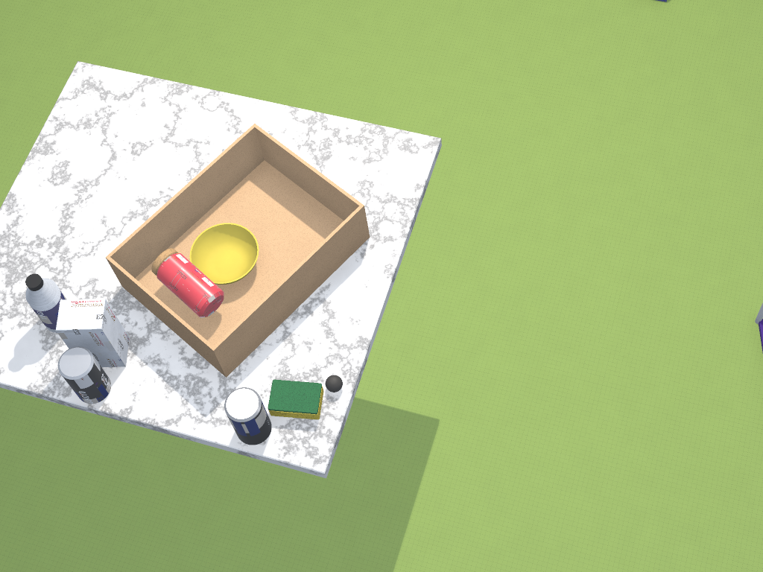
Estimate depth: point (64, 411).

That's 3.19 m.

If I'm looking through this camera, how far away is point (641, 313)?

Point (641, 313) sits about 3.19 m away.

Report the depth value at point (226, 447).

Depth: 2.22 m.

Give the depth of point (600, 49) relative to the camera.

The depth is 3.61 m.

